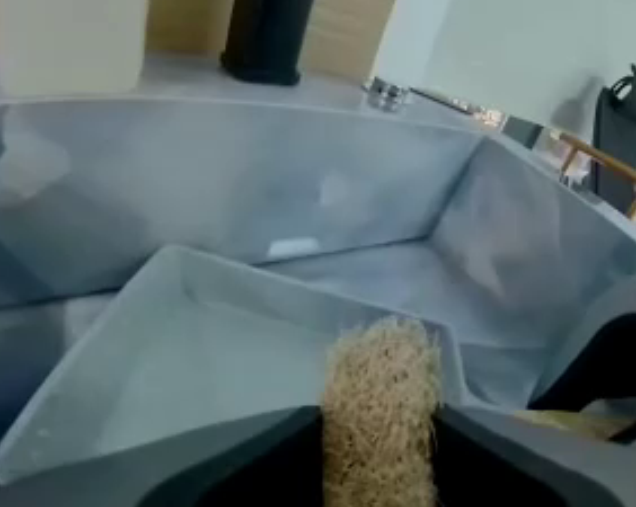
farthest of point (122,354) and point (199,206): point (199,206)
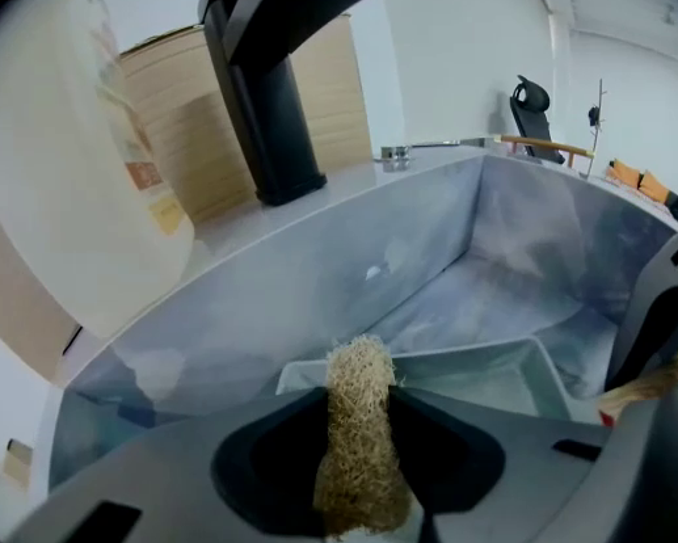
farthest of point (426,306) and point (295,306): point (426,306)
